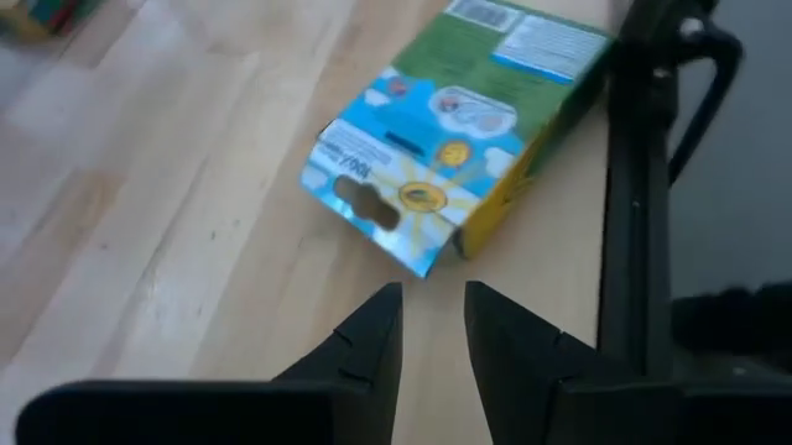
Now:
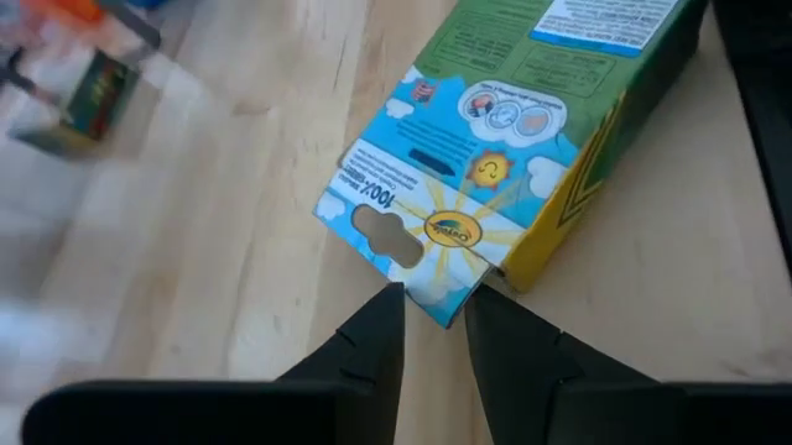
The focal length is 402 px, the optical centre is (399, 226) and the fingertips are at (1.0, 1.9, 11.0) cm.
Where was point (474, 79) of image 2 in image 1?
[443, 83]
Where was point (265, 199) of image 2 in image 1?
[225, 132]
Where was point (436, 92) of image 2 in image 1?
[410, 89]
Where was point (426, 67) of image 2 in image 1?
[402, 68]
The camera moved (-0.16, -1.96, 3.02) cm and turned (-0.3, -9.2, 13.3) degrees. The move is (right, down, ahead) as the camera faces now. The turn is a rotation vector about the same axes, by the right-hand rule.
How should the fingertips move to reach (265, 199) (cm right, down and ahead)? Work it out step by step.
Match in image 1: (225, 132)
Lens distortion: small
Corrected for the turn = (225, 132) rotated by (0.3, 9.2, -13.3) degrees = (281, 168)
Shift in y = 168 - 199 = -31 px
Pixels from centre = 168 - 226 = -58 px
Depth = (focal length × move down - pixels from centre × move ahead) / shift = (402 × (-1.96) - (-58) × 3.02) / (-31) = (-787.92 - (-175.16)) / (-31) = -612.76 / (-31) = 19.8 cm
Right of the camera = (x - centre x) × depth / focal length = (265 - 399) × 19.8 / 402 = -6.6 cm
Down from the camera = (y - centre y) × depth / focal length = (199 - 226) × 19.8 / 402 = -1.3 cm
Offset = (right, down, depth) - fingertips = (-6.6, -1.3, 19.8) - (1.0, 1.9, 11.0) = (-7.6, -3.2, 8.8) cm
Between the fingers? no
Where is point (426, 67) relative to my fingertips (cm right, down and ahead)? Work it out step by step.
Match in image 1: (402, 68)
Lens distortion: small
Corrected for the turn = (402, 68) rotated by (0.3, 9.2, -13.3) degrees = (429, 61)
Shift in y = 61 - 67 = -6 px, too small to triangulate
Estimated depth ≈ 13.3 cm
Right of the camera = (x - centre x) × depth / focal length = (426 - 399) × 13.3 / 402 = 0.9 cm
Down from the camera = (y - centre y) × depth / focal length = (67 - 226) × 13.3 / 402 = -5.3 cm
Offset = (right, down, depth) - fingertips = (0.9, -5.3, 13.3) - (1.0, 1.9, 11.0) = (-0.1, -7.2, 2.3) cm
Between the fingers? no
